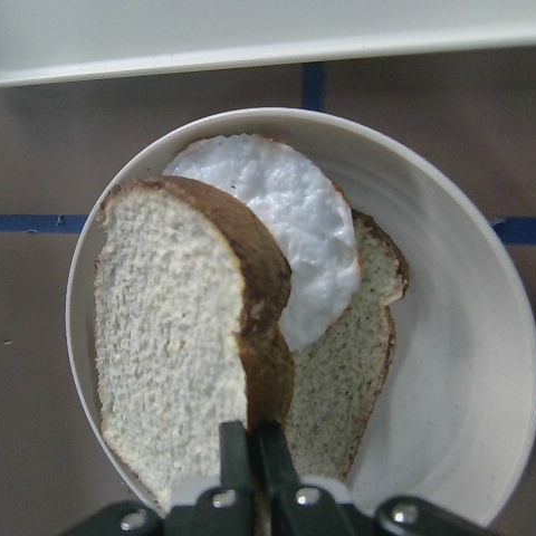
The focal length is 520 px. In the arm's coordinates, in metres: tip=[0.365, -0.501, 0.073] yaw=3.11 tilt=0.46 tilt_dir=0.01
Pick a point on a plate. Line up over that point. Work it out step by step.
Plate: at (451, 427)
Where the gripper would land: (305, 391)
Offset right in the image ≈ 0.054 m
Offset up in the image ≈ -0.010 m
Image right, in the arm's axes = (cos(yaw), sin(yaw)) = (cos(3.11), sin(3.11)) = (-1.000, 0.032)
Image up, in the arm's axes = (-sin(yaw), cos(yaw)) = (-0.032, -1.000)
Move = offset right · image right + offset up · image up = 0.054 · (-1.000, 0.032) + (-0.010) · (-0.032, -1.000) = (-0.054, 0.012) m
Target = tip + move = (0.365, -0.501) + (-0.054, 0.012) = (0.311, -0.489) m
Distance to move = √((-0.054)² + 0.012²) = 0.055 m
Lined up to begin with (within 0.02 m)? 0.055 ≥ 0.02, so no
